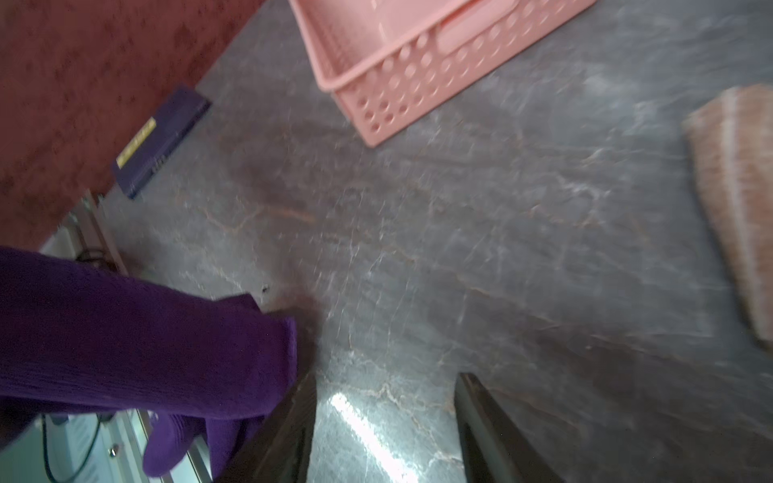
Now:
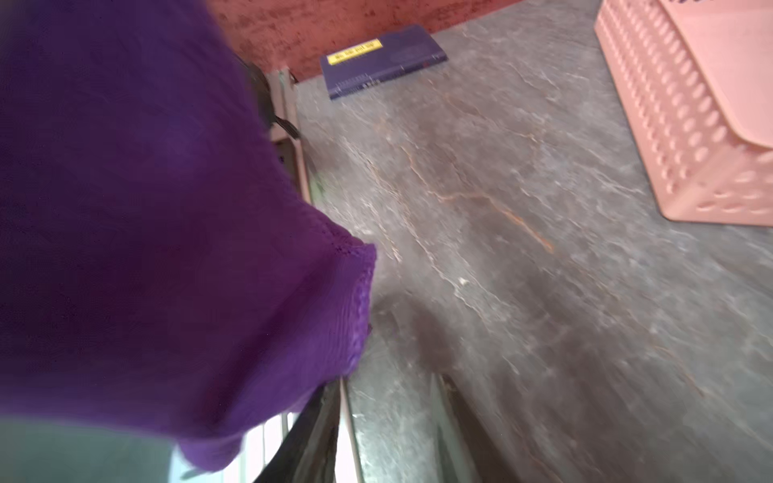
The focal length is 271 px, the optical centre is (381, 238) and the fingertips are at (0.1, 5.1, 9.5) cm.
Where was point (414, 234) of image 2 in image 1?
[224, 274]
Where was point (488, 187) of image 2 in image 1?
[264, 198]
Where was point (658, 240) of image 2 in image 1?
[373, 166]
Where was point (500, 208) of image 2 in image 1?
[275, 210]
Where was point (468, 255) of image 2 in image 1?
[263, 264]
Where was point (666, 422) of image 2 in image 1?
[398, 296]
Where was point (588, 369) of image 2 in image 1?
[351, 294]
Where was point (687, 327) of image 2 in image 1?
[398, 219]
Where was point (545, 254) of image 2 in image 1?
[310, 227]
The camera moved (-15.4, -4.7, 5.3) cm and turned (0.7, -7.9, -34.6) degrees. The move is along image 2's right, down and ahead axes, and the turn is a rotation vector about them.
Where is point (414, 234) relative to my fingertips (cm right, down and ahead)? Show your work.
In image 1: (224, 274)
Lens distortion: small
With the camera's turn undone = (224, 274) rotated by (-0.7, 7.9, 34.6) degrees = (274, 196)
Parallax in x = 274 - 414 = -140 px
Pixels from centre = 274 - 381 = -107 px
Depth = (focal length * move right - pixels from centre * move ahead) / parallax = (271 * (-15.4) - (-107) * 5.3) / (-140) = (-4173.4 - (-567.1)) / (-140) = -3606.3 / (-140) = 25.8 cm
Right of the camera = (x - centre x) * depth / focal length = (414 - 381) * 25.8 / 271 = 3.1 cm
Down from the camera = (y - centre y) * depth / focal length = (234 - 238) * 25.8 / 271 = -0.4 cm
Offset = (right, down, depth) - fingertips = (3.1, -0.4, 25.8) - (0.1, 5.1, 9.5) = (3.0, -5.5, 16.3) cm
Would closing now pinch that exact spot? no
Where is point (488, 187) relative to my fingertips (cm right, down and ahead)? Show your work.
In image 1: (264, 198)
Lens distortion: small
With the camera's turn undone = (264, 198) rotated by (-0.7, 7.9, 34.6) degrees = (344, 157)
Parallax in x = 344 - 488 = -144 px
Pixels from centre = 344 - 381 = -37 px
Depth = (focal length * move right - pixels from centre * move ahead) / parallax = (271 * (-15.4) - (-37) * 5.3) / (-144) = (-4173.4 - (-196.1)) / (-144) = -3977.3 / (-144) = 27.6 cm
Right of the camera: about 10.8 cm
Down from the camera: about -4.8 cm
Offset = (right, down, depth) - fingertips = (10.8, -4.8, 27.6) - (0.1, 5.1, 9.5) = (10.7, -9.9, 18.1) cm
Would closing now pinch that exact spot? no
